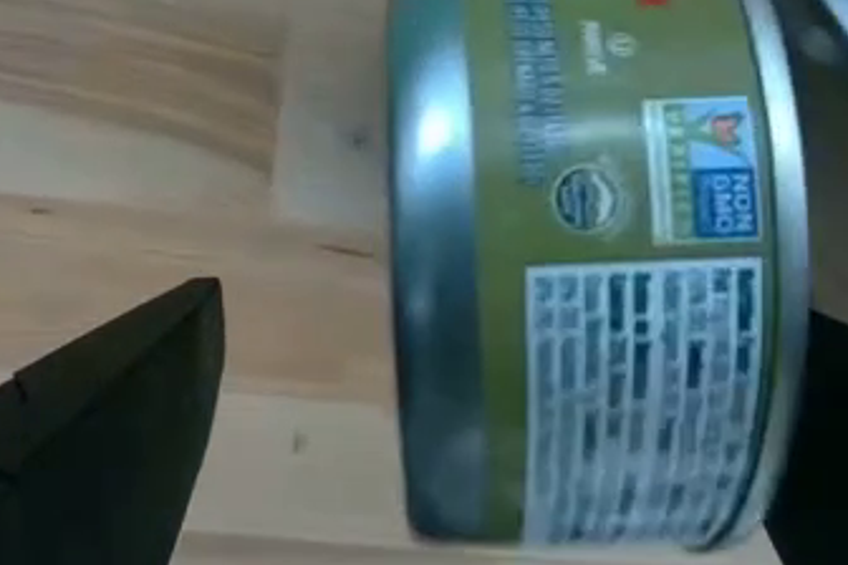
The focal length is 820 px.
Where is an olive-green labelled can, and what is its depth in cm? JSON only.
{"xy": [599, 228], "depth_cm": 7.0}
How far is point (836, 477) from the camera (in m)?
0.08
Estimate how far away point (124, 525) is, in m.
0.08
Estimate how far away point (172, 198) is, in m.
0.16
